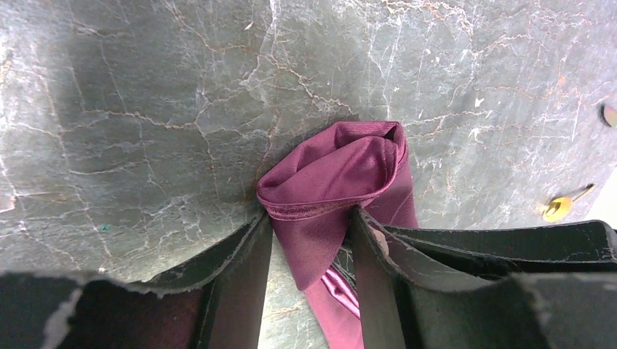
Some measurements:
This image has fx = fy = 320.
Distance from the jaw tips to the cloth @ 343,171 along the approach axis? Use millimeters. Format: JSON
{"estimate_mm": 14}

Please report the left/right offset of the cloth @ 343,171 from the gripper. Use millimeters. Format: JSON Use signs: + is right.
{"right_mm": 16}

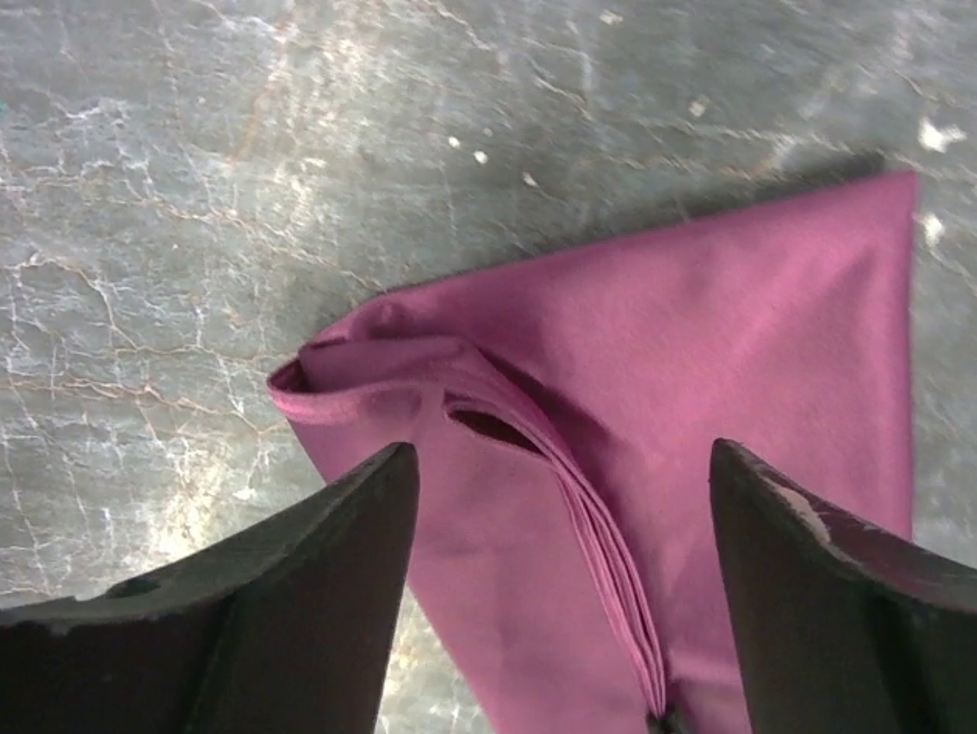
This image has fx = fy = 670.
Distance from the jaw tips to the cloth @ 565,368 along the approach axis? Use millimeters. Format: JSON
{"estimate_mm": 44}

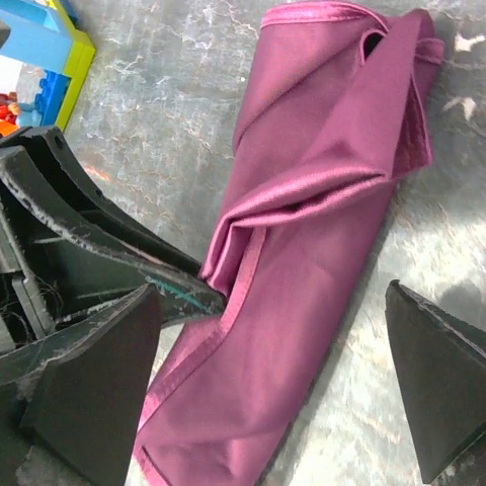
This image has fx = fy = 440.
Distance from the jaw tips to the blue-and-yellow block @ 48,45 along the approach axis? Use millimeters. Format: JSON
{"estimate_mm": 273}

